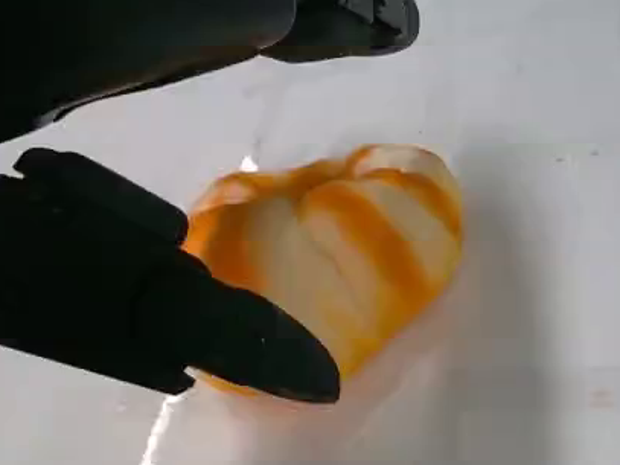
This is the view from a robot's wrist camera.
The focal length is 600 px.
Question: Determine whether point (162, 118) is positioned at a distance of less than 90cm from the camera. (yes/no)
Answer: Yes

